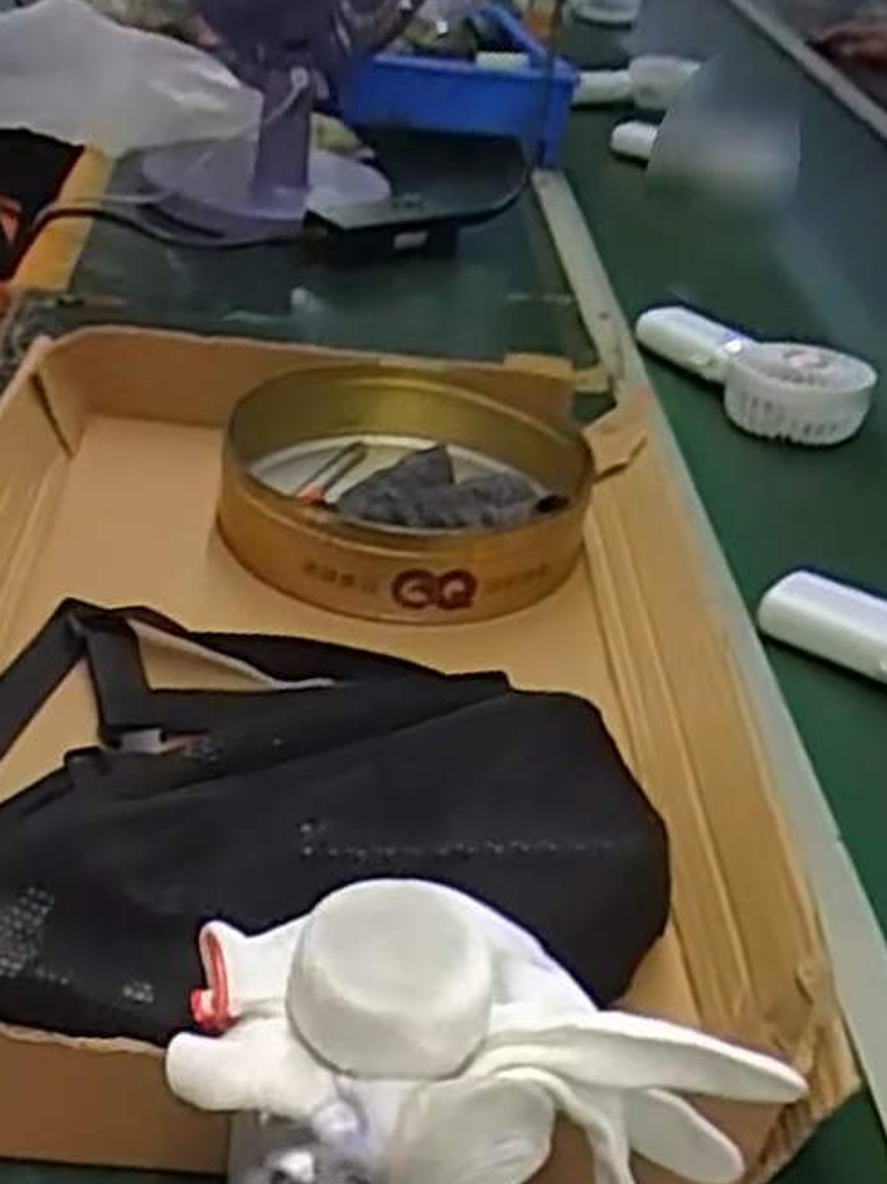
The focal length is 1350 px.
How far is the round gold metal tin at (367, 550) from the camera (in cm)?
72.0
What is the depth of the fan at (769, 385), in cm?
92.8
